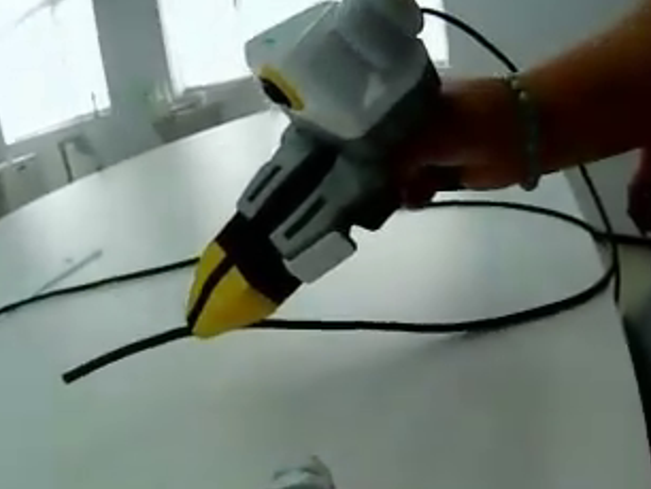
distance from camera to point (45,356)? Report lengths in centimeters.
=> ~32.1 cm
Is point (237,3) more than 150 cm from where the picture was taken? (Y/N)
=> Y
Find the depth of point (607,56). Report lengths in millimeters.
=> ~192 mm
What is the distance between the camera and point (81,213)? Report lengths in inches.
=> ~30.2 in
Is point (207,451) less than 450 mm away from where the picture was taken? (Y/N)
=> Y
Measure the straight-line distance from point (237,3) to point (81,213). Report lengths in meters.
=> ~2.419 m
